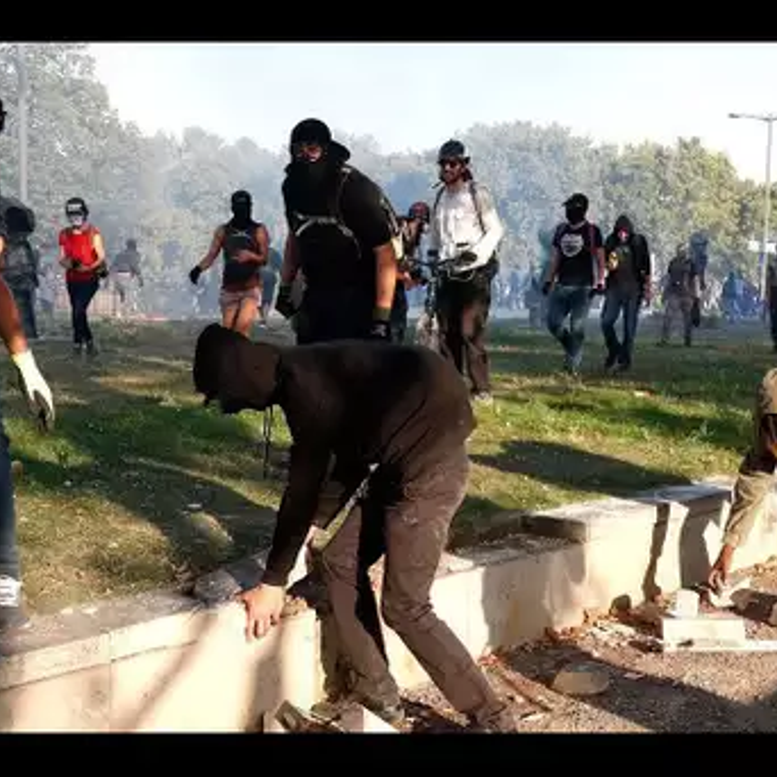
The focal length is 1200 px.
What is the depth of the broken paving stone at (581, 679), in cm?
431.2
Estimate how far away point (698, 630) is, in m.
4.83
